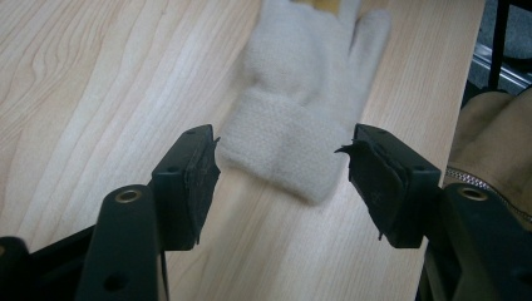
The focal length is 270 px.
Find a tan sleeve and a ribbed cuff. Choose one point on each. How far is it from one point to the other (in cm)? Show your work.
Tan sleeve: pixel (496, 132), depth ≈ 22.3 cm
Ribbed cuff: pixel (282, 147), depth ≈ 16.4 cm
Difference across the image ≈ 18.0 cm
Depth difference = 22.3 - 16.4 = 5.9 cm
Total distance = √(difference across the image² + depth difference²) = √(18.0² + 5.9²) = 18.9 cm
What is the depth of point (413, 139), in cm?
19.8
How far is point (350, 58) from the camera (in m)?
0.207
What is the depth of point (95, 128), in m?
0.170
